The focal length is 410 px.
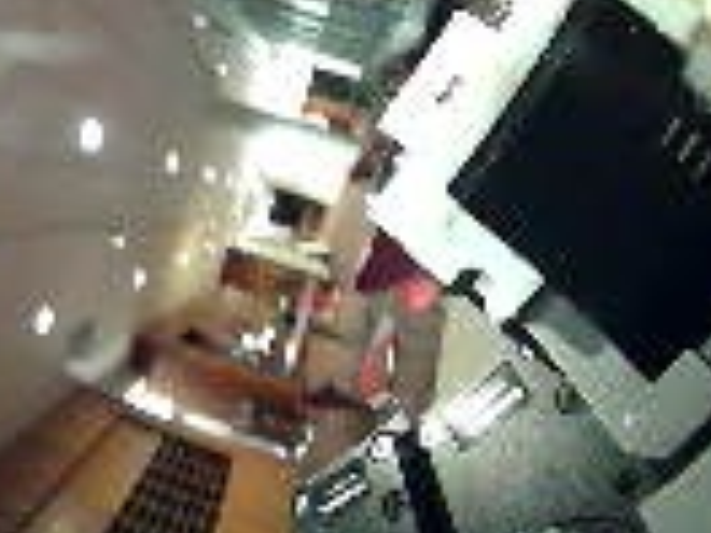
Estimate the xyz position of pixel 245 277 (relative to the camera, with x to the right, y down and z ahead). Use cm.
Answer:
(-171.1, 20.0, 638.4)

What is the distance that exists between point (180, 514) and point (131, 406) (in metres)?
1.760

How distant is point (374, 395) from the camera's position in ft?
6.909

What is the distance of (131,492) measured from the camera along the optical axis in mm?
3405

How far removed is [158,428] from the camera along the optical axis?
4.535m

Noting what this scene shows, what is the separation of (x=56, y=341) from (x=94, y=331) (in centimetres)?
66.2

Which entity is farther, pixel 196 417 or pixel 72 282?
pixel 196 417

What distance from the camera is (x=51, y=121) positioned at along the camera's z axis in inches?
91.53

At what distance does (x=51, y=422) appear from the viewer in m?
3.604

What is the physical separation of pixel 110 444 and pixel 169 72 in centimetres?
408.7

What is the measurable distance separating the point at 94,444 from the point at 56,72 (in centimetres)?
371.6

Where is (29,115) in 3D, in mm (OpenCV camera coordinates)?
(-2166, -964, 2094)

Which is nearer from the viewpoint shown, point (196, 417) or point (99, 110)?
point (99, 110)

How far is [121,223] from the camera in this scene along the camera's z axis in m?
3.842

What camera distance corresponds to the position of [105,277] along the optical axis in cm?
390.4

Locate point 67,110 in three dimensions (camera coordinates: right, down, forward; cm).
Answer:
(-212.9, -112.8, 244.8)

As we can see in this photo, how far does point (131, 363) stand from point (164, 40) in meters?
4.397

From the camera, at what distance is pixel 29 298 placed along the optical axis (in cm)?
278.9

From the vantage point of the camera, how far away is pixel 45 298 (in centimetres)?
301.3

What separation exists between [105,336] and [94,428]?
1.079 m
